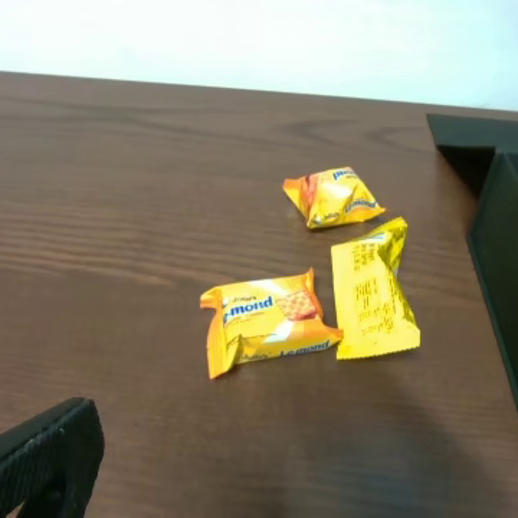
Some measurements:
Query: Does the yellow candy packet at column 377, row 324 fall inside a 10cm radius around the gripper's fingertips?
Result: no
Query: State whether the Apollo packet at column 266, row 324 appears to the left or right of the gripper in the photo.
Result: left
